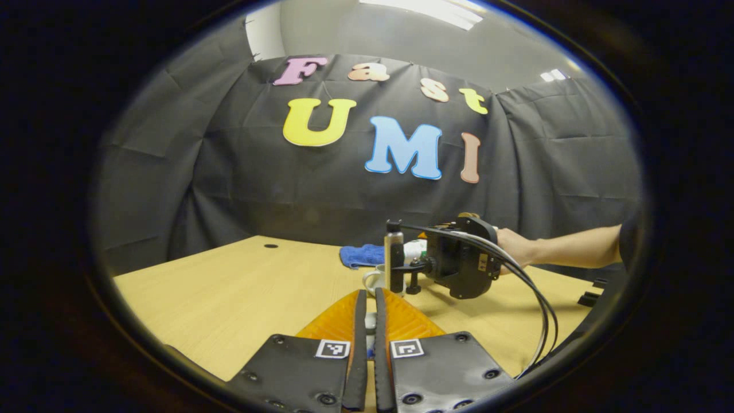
Query: Checking: how far is point (263, 174) from my camera right now?
Result: 30 inches
Query: Tell me how far into the scene point (365, 113) sits, measured from the camera.
Result: 32 inches
Query: What distance is point (356, 201) from the camera at?
Result: 32 inches
Query: What distance separates point (394, 132) from the camera?
Result: 33 inches
Query: From the camera, how far is point (325, 199)?
Result: 32 inches
Query: How far off is point (365, 113) from point (278, 236)?
Result: 33 inches
